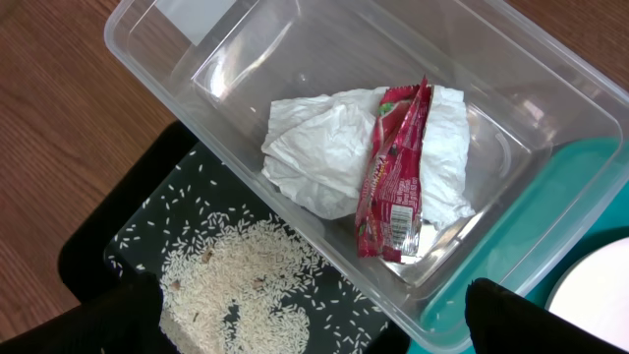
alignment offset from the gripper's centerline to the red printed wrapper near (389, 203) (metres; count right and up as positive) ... [0.056, -0.050]
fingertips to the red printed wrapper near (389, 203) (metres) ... 0.156
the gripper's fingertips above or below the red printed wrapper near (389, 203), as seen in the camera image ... below
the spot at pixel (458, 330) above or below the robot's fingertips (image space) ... below
